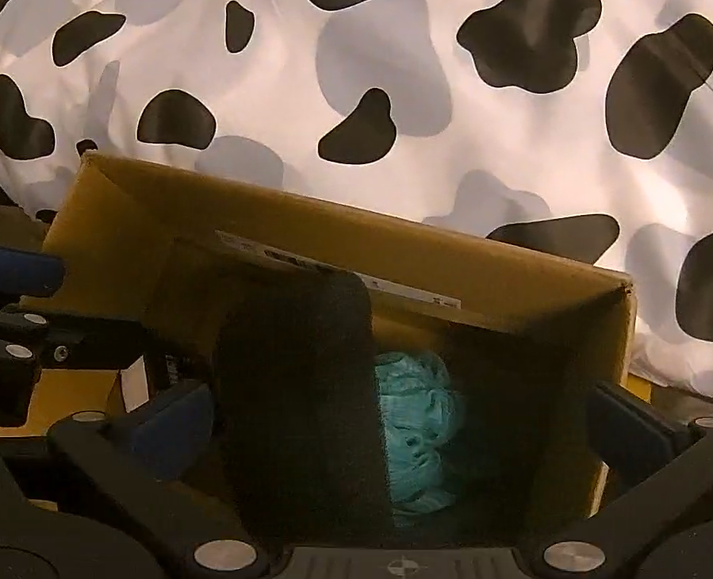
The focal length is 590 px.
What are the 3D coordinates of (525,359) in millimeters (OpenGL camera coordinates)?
(81, -35, -278)

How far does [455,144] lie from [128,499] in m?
0.221

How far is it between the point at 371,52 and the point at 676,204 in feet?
0.522

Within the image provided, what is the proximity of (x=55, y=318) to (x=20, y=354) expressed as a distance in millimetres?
31

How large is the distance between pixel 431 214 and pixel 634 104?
10.6 centimetres

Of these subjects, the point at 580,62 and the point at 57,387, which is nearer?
the point at 580,62

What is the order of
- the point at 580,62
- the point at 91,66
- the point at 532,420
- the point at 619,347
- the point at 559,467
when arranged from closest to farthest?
the point at 619,347 < the point at 559,467 < the point at 580,62 < the point at 532,420 < the point at 91,66

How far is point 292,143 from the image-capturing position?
0.930 feet

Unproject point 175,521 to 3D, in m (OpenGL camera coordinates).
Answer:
(-0.022, -0.028, -0.066)

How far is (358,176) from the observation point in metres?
0.275

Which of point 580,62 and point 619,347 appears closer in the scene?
point 619,347

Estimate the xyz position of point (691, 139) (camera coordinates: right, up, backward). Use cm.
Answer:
(14.7, 6.5, -22.7)

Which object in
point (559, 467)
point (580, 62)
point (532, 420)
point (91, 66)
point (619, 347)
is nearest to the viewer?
point (619, 347)

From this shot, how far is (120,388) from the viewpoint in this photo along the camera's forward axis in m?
0.324

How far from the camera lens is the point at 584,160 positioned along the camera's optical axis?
241 mm

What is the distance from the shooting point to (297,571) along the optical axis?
5.8cm

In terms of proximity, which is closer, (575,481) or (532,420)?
(575,481)

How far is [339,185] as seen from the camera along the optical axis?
278 millimetres

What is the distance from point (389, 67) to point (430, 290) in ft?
0.351

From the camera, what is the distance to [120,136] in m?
0.316

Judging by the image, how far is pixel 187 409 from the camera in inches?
4.66

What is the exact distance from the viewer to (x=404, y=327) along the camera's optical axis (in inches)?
11.89

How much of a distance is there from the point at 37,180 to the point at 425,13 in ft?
0.952
